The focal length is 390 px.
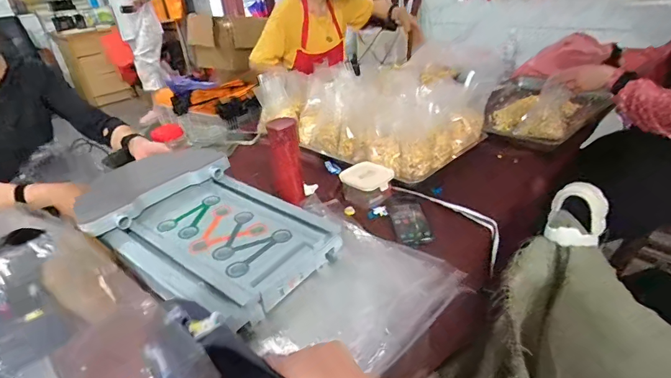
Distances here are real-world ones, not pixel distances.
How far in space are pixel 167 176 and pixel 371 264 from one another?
0.57m

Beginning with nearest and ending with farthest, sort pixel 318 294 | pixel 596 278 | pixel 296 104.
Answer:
1. pixel 318 294
2. pixel 596 278
3. pixel 296 104

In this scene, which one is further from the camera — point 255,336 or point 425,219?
point 425,219

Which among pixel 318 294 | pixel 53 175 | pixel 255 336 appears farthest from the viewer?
pixel 53 175

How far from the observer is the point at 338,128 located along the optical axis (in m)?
1.12

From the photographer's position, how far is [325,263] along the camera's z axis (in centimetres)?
76.1

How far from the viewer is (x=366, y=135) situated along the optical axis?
101.1 centimetres

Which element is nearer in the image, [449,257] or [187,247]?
[187,247]

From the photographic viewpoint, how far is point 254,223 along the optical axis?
0.78 m

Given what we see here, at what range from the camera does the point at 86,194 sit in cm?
94.2

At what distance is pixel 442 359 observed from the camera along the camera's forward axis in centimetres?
96.6

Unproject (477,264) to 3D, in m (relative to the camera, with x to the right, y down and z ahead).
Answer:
(0.314, 0.167, 0.859)

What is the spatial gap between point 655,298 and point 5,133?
184.2 centimetres

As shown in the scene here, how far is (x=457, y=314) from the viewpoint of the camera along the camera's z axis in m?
0.92

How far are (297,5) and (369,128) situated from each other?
81.0 cm

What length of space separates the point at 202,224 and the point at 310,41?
107.6 centimetres

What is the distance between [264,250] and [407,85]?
2.386 feet

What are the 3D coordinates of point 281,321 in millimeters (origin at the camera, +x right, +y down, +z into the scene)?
(-91, 222, 651)

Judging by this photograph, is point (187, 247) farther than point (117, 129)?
No

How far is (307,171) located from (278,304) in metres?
0.49

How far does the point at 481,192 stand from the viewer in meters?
1.15

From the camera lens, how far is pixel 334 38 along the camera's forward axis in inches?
64.11

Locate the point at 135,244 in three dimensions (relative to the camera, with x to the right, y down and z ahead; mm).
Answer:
(-376, 105, 735)
